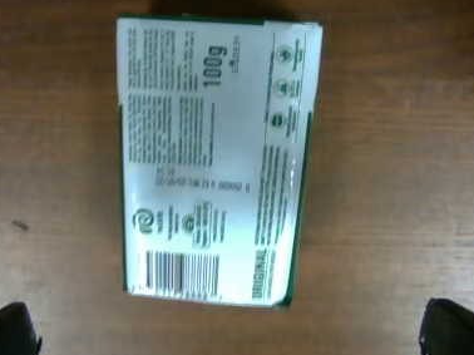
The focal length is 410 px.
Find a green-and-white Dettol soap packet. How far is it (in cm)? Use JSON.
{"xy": [220, 75], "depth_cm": 11.2}
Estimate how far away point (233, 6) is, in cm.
13.2
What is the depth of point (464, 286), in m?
0.160
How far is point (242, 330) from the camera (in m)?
0.168
